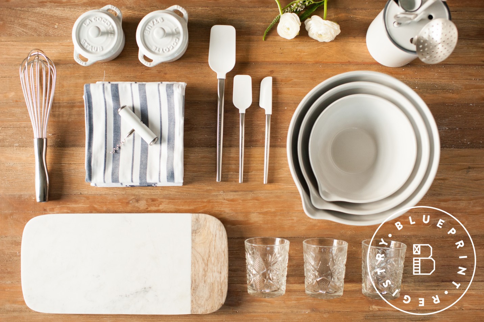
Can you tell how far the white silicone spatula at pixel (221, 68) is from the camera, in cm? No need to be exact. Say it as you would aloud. seventy-six centimetres
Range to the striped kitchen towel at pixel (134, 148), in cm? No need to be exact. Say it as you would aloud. seventy-five centimetres
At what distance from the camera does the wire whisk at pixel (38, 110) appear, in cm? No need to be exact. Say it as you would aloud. seventy-seven centimetres
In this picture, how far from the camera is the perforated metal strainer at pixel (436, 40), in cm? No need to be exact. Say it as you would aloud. sixty-seven centimetres
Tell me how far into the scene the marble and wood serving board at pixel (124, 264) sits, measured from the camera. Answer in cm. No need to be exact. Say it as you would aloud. seventy-six centimetres
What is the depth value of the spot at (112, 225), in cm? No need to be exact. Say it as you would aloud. seventy-six centimetres
